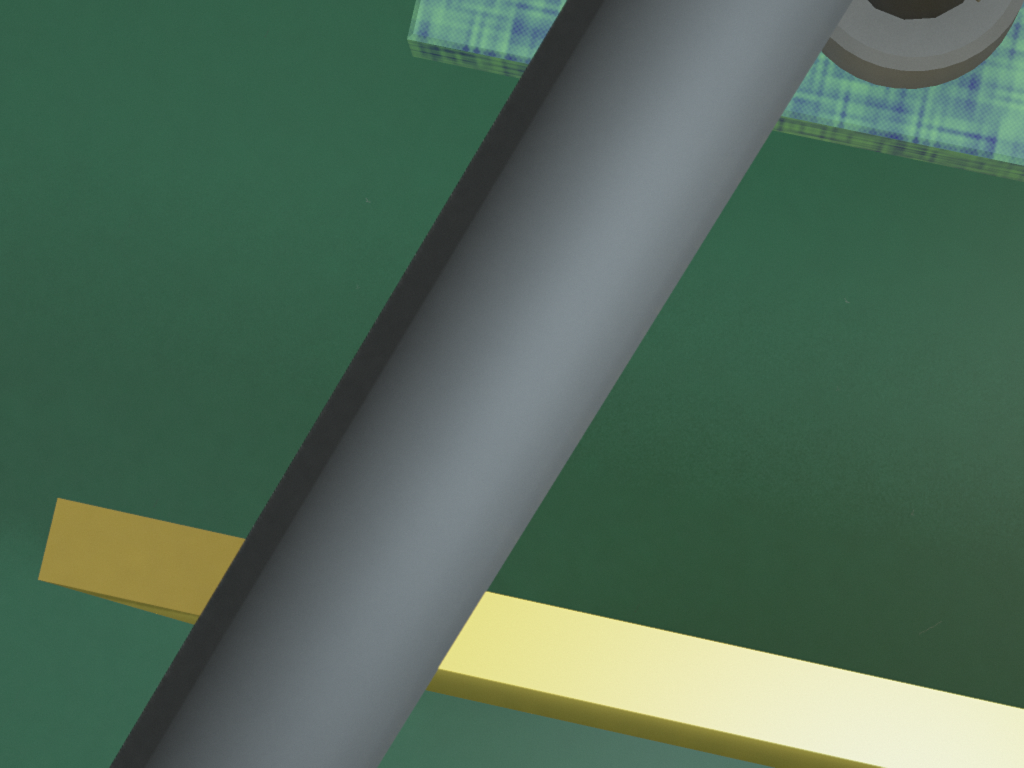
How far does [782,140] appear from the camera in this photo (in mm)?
1739

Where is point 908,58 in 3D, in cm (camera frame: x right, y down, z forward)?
(13.9, -11.4, 99.4)

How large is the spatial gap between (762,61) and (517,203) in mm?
55

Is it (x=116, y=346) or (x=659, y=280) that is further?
(x=116, y=346)

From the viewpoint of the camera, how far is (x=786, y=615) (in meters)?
1.702

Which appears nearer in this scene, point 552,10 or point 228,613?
point 228,613

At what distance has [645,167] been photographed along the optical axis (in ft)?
1.809

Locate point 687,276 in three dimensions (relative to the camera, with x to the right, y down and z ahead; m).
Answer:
(0.107, -0.065, 1.731)

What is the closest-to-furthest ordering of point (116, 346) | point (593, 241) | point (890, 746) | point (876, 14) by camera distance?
1. point (593, 241)
2. point (890, 746)
3. point (876, 14)
4. point (116, 346)

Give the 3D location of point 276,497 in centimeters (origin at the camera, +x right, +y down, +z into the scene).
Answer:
(-4.8, 2.3, 58.5)

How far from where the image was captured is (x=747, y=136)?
0.558 meters

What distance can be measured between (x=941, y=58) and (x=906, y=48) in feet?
0.042

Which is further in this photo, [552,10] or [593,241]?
[552,10]

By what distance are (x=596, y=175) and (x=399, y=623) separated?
10.0cm

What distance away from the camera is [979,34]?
0.994m

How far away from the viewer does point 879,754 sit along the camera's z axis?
2.175 ft

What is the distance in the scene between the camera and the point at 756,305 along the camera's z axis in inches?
67.98

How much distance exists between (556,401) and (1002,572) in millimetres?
1173

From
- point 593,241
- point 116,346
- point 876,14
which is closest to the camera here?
point 593,241

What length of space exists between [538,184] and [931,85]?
494 mm

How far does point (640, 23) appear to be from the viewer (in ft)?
1.794

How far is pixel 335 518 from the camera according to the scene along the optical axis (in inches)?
22.48

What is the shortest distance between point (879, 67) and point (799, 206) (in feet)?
2.410
